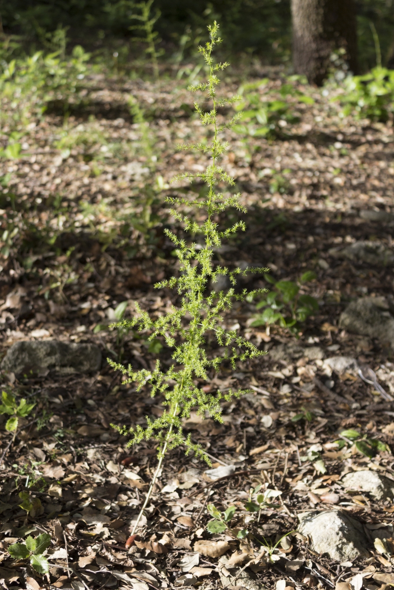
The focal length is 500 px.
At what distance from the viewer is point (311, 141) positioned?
559 cm

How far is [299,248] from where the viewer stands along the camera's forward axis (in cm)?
417

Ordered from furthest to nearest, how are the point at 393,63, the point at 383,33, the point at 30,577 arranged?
the point at 383,33, the point at 393,63, the point at 30,577

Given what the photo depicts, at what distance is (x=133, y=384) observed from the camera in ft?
10.1

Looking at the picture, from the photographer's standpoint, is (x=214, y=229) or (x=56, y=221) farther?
(x=56, y=221)

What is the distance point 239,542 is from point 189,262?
1.23 meters

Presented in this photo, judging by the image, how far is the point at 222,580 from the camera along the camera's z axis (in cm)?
200

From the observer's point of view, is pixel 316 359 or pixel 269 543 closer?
pixel 269 543

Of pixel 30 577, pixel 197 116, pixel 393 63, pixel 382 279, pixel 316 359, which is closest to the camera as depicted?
pixel 30 577

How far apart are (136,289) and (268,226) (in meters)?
1.36

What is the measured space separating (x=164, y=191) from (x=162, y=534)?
2948 mm

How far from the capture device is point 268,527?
2.22m

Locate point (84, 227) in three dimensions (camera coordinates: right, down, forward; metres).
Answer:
(-0.92, -0.55, 4.11)

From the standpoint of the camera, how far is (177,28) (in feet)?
30.0

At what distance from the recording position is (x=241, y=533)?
211 centimetres

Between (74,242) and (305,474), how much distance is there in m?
2.45

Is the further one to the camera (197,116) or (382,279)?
(197,116)

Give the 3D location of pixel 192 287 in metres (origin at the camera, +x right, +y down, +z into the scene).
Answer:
(-0.02, -0.03, 1.93)

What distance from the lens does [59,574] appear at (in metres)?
1.94

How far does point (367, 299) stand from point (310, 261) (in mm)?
620

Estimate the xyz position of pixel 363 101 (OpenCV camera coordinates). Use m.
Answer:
(1.96, -2.27, 5.92)

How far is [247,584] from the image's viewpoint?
6.48ft

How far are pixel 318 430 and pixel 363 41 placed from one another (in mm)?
7616
